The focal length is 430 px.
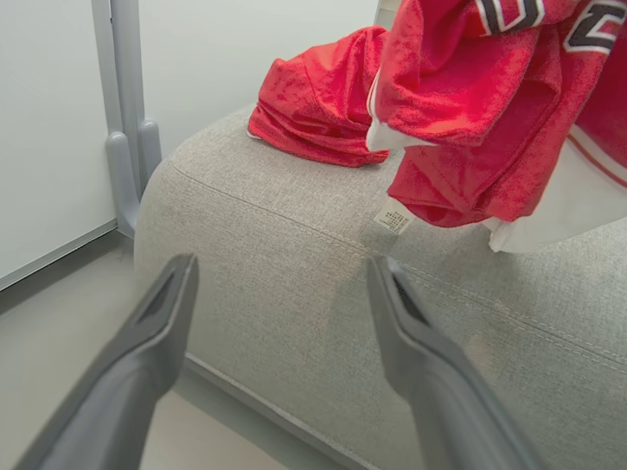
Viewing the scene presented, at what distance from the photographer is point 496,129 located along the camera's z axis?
8.94 inches

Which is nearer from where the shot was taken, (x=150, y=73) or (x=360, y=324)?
(x=360, y=324)

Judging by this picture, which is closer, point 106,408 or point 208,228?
point 106,408

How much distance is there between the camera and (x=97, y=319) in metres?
0.634

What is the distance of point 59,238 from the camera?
2.082 feet

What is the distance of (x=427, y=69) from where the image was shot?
0.626ft

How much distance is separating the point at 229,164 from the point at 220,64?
1.673 ft

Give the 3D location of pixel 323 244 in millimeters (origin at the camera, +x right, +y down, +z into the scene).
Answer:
(9, 7, 362)

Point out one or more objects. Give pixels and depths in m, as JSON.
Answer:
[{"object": "seat", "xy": [495, 338], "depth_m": 0.325}]

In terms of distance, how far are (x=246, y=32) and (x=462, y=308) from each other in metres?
0.758

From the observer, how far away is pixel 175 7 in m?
0.674

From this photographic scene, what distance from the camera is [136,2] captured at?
1.977ft

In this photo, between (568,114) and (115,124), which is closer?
(568,114)

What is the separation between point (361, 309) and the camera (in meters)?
0.348

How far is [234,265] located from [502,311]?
0.736 feet

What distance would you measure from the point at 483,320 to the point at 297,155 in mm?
222

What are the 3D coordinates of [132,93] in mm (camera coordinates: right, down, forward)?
(-294, -233, 662)

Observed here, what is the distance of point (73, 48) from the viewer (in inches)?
21.25
